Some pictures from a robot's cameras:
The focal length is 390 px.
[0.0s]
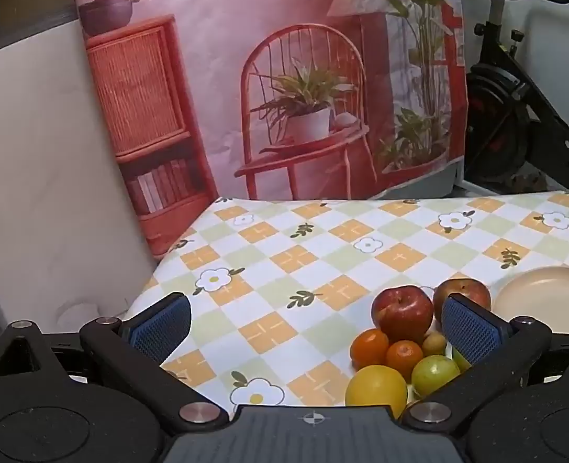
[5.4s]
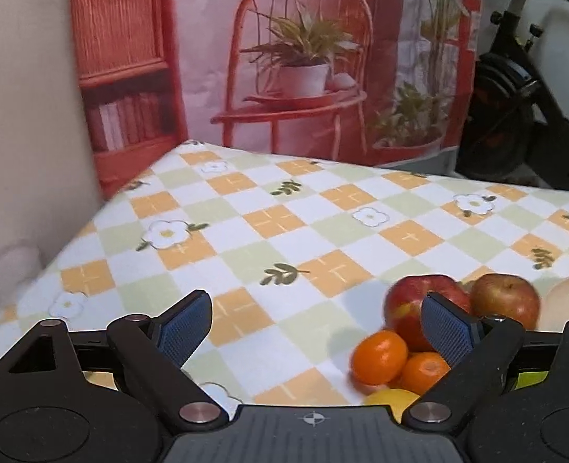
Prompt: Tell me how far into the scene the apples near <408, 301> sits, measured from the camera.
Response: Around 27.5cm.

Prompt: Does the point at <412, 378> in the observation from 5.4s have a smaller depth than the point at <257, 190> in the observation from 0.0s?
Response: Yep.

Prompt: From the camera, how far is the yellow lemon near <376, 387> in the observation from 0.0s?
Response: Around 32.0cm.

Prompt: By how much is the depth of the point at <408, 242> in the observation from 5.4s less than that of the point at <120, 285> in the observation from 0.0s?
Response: 86.6cm.

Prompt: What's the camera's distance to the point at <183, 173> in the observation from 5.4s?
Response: Around 56.3cm.

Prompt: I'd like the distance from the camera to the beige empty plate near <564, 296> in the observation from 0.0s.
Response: Around 39.5cm.

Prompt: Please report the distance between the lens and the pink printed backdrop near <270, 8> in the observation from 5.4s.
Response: Around 79.0cm.

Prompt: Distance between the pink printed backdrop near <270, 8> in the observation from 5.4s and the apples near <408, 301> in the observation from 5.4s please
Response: Around 77.0cm.

